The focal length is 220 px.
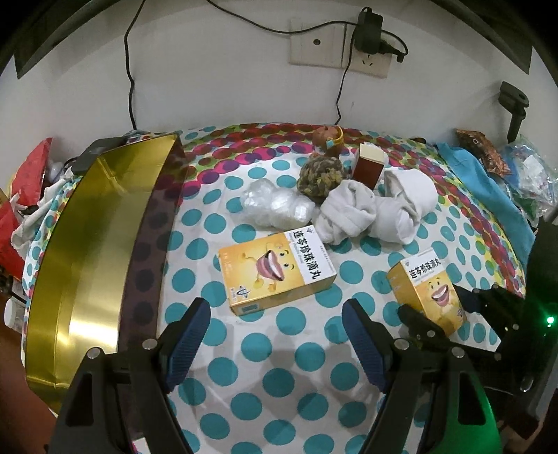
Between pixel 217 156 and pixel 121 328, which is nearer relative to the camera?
pixel 121 328

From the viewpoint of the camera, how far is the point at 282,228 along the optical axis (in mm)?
206

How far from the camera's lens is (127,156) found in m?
0.246

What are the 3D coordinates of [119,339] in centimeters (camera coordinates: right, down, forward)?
(-10.3, 6.5, 10.2)

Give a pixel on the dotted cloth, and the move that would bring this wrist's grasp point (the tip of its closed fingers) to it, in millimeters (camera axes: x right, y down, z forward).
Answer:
(279, 349), offset (4, 51, 25)

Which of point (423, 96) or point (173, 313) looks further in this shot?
point (423, 96)

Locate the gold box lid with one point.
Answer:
(87, 251)

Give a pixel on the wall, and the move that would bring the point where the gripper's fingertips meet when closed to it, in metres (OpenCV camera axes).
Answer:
[227, 70], offset (-0.078, -0.311, 0.129)

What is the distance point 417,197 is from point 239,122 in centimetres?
31.7

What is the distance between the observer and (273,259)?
0.165 metres

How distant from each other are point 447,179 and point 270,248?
1.164 feet

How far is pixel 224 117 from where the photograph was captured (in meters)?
0.335

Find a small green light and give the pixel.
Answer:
[550,320]

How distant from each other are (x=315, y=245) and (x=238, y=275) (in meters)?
0.065

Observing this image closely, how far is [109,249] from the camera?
0.201 metres

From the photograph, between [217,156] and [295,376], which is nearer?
[295,376]

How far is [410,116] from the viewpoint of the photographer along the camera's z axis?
30.8 centimetres

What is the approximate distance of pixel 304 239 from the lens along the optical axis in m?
0.175

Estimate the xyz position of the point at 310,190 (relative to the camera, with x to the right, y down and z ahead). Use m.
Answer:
(0.037, -0.052, 0.215)

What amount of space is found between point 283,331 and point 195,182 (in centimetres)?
20.8

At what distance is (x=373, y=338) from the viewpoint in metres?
0.076
